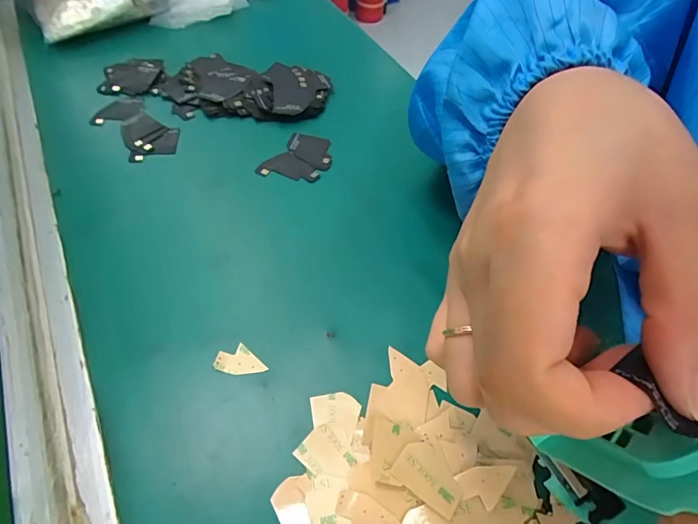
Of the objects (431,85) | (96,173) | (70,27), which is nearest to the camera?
(431,85)

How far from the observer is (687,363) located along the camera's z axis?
105mm

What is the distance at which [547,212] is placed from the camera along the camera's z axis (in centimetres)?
10.2

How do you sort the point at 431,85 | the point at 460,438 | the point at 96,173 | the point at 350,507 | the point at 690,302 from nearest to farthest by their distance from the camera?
the point at 690,302
the point at 350,507
the point at 460,438
the point at 431,85
the point at 96,173

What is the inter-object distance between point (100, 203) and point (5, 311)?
8.5cm

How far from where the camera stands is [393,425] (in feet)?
0.656

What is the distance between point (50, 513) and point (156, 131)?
0.249m

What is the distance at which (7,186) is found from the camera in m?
0.281

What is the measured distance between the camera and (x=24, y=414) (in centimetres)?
20.1

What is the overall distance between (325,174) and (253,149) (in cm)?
5.9

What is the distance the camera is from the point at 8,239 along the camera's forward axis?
26.1 centimetres

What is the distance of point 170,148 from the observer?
1.019 ft

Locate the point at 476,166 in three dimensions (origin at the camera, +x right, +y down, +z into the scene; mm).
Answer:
(56, -42, 186)

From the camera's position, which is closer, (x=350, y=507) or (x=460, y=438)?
(x=350, y=507)

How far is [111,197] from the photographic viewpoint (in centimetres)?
28.6

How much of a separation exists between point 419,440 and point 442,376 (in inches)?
1.42

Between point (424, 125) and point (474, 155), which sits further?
point (424, 125)

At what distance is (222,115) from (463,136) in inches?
8.67

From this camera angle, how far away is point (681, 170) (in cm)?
10.8

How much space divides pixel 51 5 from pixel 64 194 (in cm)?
22.6

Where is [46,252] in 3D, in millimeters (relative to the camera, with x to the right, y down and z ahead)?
(-183, -6, 255)

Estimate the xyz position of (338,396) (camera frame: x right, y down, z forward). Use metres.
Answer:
(-0.005, 0.067, 0.212)

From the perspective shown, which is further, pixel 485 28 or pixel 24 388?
pixel 24 388
